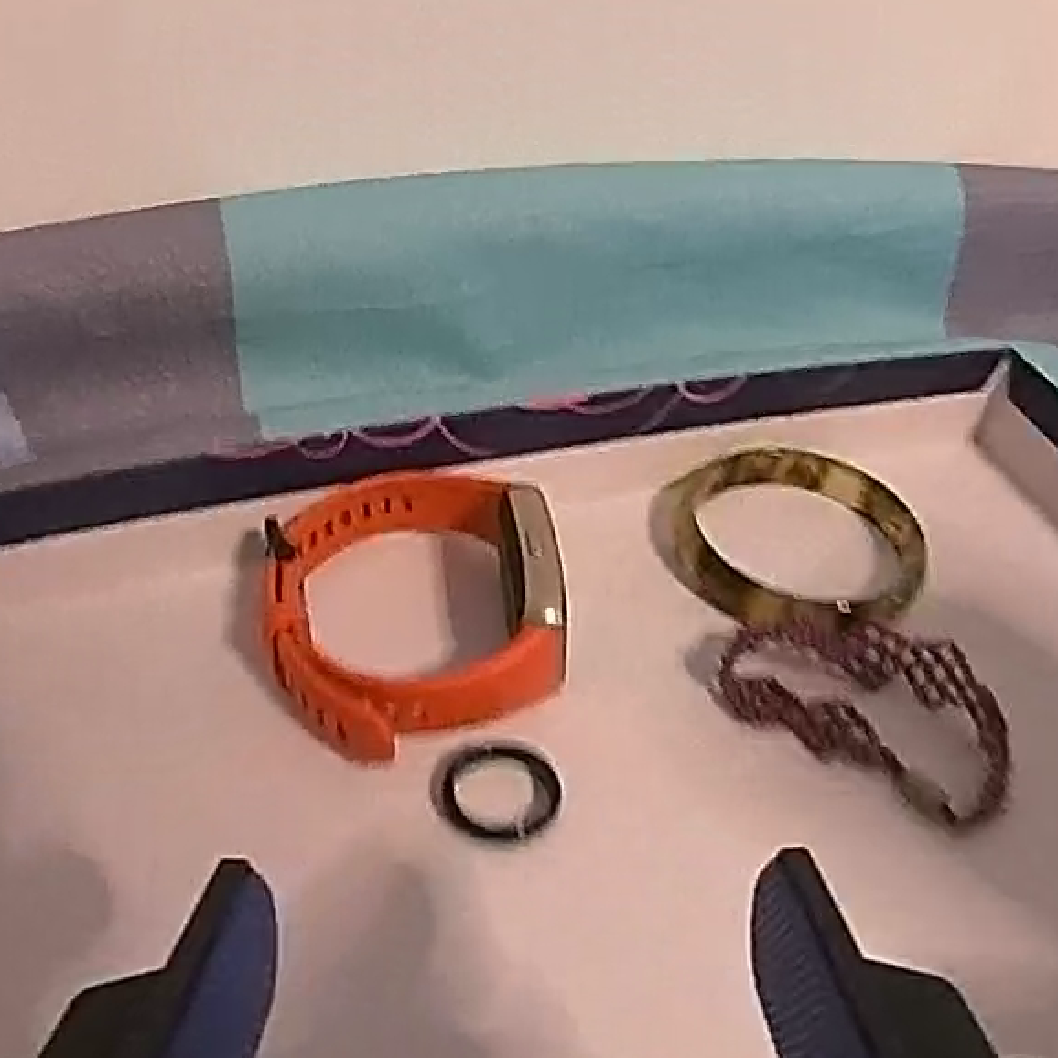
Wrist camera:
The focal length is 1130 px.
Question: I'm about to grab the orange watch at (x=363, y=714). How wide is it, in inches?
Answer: Probably around 2.4 in.

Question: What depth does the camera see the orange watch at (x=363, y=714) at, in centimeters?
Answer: 20.2 cm from the camera.

